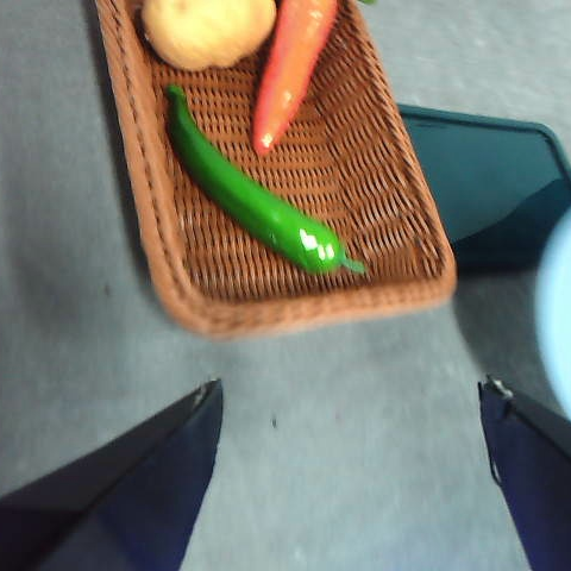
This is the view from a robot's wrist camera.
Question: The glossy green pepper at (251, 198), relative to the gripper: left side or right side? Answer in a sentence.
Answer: The glossy green pepper at (251, 198) lies to the gripper's left.

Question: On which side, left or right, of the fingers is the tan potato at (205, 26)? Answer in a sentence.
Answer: To line up with the tan potato at (205, 26), the gripper must shift left.

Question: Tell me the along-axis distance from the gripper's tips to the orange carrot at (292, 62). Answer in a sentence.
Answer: Depth-wise, along the approach, the orange carrot at (292, 62) lies in front of the fingers by 29.3 centimetres.

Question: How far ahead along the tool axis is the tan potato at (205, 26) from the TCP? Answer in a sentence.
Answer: In the gripper's forward direction, the gap from the tips to the tan potato at (205, 26) measures 26.3 centimetres.

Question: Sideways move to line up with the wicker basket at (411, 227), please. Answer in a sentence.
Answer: Seen from the wrist camera, the wicker basket at (411, 227) is offset from the fingertips by 3.9 centimetres right.

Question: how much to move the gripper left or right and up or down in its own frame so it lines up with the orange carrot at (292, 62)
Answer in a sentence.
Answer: To line the gripper up with the orange carrot at (292, 62) in its own frame, it should move 4.3 centimetres left and 8.6 centimetres up.

